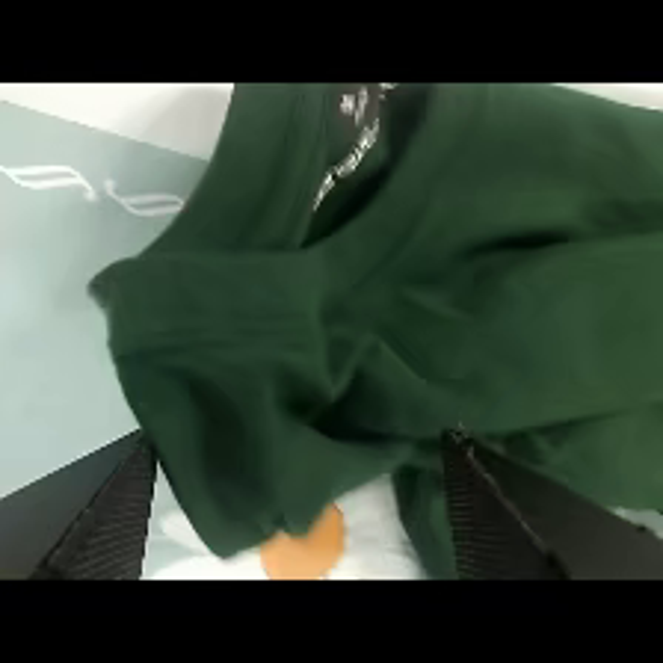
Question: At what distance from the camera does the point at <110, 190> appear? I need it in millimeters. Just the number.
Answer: 238

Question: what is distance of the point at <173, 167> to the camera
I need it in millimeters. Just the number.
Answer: 247

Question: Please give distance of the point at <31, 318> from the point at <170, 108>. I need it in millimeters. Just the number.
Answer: 85

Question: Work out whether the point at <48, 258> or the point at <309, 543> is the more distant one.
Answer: point at <309, 543>

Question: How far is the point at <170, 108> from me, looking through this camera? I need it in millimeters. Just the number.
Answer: 244

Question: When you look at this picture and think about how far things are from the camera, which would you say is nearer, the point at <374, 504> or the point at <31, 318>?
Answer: point at <31, 318>

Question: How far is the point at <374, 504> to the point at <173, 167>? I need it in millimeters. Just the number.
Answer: 158

